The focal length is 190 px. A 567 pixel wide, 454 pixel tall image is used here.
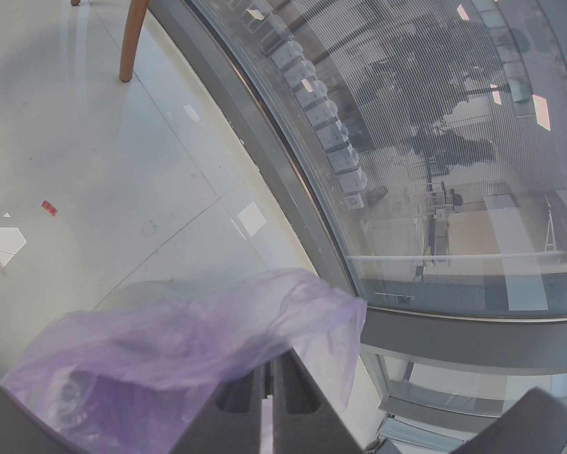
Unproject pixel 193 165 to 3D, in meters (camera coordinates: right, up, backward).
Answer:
(-0.180, 0.127, -0.361)

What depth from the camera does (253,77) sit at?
0.427m

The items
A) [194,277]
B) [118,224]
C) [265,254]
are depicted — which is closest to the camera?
[118,224]

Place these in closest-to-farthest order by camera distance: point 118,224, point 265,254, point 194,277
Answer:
point 118,224, point 194,277, point 265,254

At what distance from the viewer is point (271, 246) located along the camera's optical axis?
49.3cm

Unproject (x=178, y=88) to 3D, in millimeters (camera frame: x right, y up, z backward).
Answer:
(-222, 311, -342)

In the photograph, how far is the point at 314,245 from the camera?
1.792 feet

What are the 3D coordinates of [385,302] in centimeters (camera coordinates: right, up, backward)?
(37.6, -26.8, -64.8)

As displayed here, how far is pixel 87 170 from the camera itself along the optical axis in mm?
220

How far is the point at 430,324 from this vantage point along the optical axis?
1.678 feet

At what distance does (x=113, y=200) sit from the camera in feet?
0.824

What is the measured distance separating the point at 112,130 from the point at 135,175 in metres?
0.097

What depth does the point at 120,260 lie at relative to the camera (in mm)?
252

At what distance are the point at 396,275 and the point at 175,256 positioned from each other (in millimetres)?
636

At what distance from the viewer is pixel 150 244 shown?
0.954 feet

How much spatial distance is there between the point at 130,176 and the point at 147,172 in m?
0.031

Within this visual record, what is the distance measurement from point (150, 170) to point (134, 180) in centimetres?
3.5

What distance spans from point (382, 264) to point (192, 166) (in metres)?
0.630

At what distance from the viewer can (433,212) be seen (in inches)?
16.55

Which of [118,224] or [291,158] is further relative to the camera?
[291,158]

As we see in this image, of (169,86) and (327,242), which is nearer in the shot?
(169,86)

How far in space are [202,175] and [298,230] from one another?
28.7 centimetres

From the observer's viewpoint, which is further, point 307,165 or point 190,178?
point 307,165
